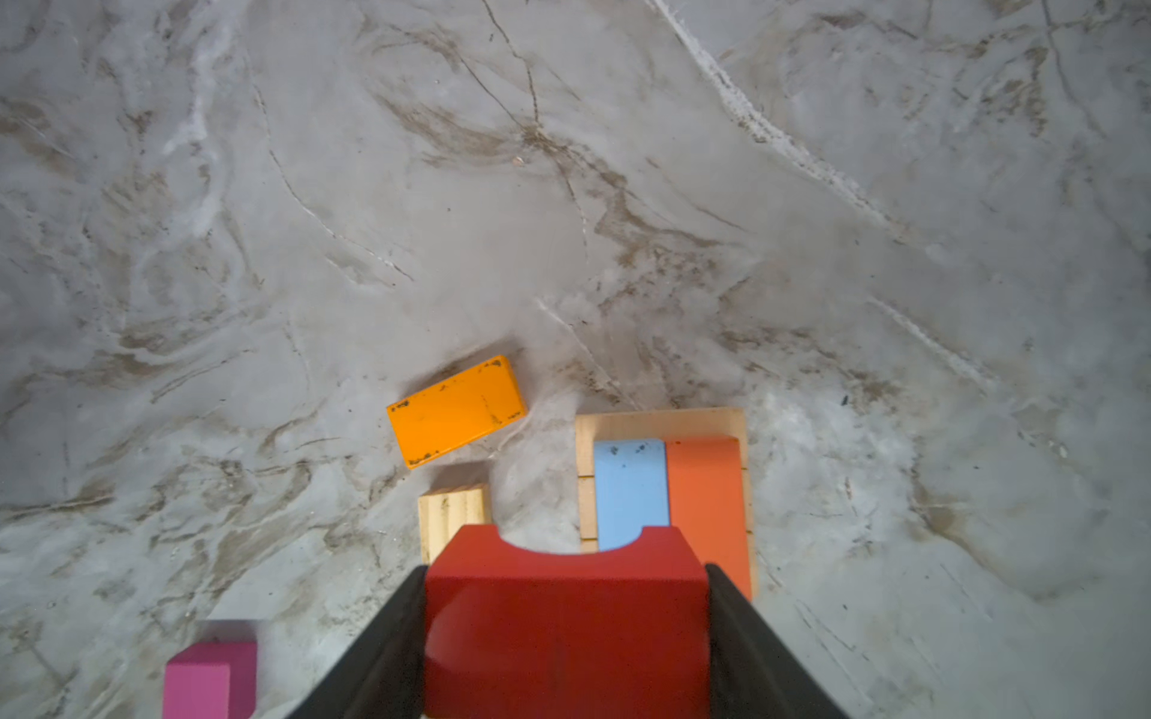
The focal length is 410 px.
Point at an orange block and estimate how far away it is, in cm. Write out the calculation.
Location: (473, 402)
Edge pixels: (397, 438), (517, 383)
Size in the image = sqrt((517 - 397)**2 + (438 - 383)**2) = 132 px
Physical size ~ 5.9 cm
Depth = focal length * physical size / size in the image = 410 * 5.9 / 132 = 18.3 cm
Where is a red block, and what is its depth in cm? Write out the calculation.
Location: (557, 635)
Edge pixels: (426, 622), (708, 622)
Size in the image = 708 - 426 = 282 px
Physical size ~ 5.7 cm
Depth = focal length * physical size / size in the image = 410 * 5.7 / 282 = 8.3 cm
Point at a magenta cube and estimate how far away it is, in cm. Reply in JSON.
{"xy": [210, 675], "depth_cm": 17.6}
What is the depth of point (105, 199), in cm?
21.1
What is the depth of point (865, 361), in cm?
19.2
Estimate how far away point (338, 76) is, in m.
0.212
